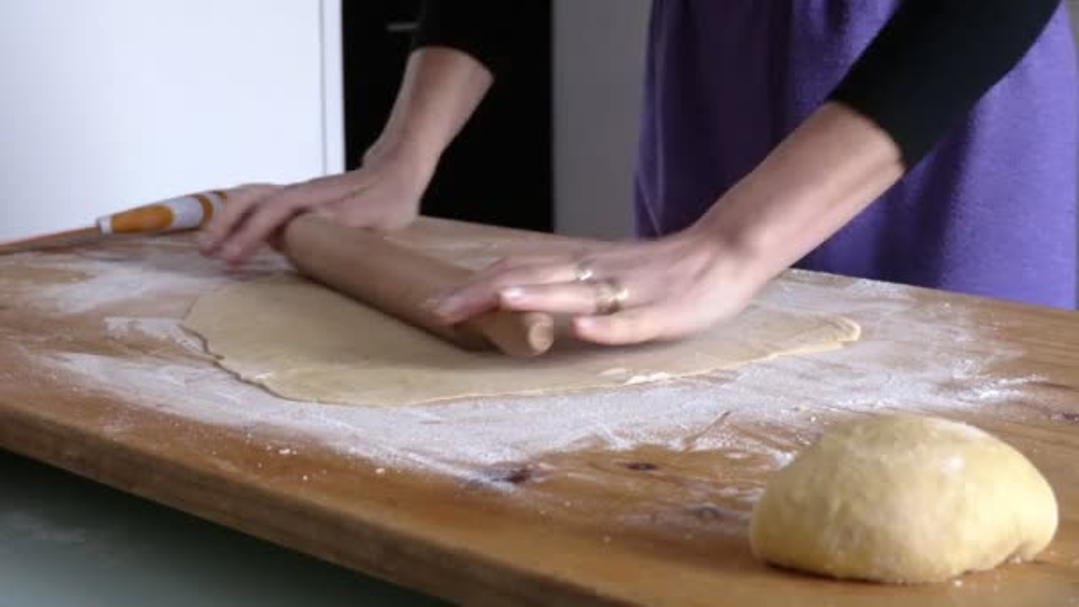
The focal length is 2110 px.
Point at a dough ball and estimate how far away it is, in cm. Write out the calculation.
Location: (902, 504)
Edges: (753, 512), (1051, 497)
Span in pixels = √((1051 - 753)² + (512 - 497)²) = 298 px
Actual span ≈ 13.3 cm
Depth = focal length × actual span / span in pixels = 2110 × 13.3 / 298 = 94.2 cm
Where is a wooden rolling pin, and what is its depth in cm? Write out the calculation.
Location: (405, 286)
Edges: (284, 229), (547, 346)
Span in pixels = √((547 - 284)² + (346 - 229)²) = 288 px
Actual span ≈ 18.7 cm
Depth = focal length × actual span / span in pixels = 2110 × 18.7 / 288 = 137.0 cm
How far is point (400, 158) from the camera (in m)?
1.656
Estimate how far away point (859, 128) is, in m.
1.253
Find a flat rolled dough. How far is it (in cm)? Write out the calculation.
Location: (428, 366)
Edges: (183, 323), (854, 339)
Span in pixels = √((854 - 183)² + (339 - 323)²) = 671 px
Actual span ≈ 40.2 cm
Depth = focal length × actual span / span in pixels = 2110 × 40.2 / 671 = 126.4 cm
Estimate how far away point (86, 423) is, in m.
1.113
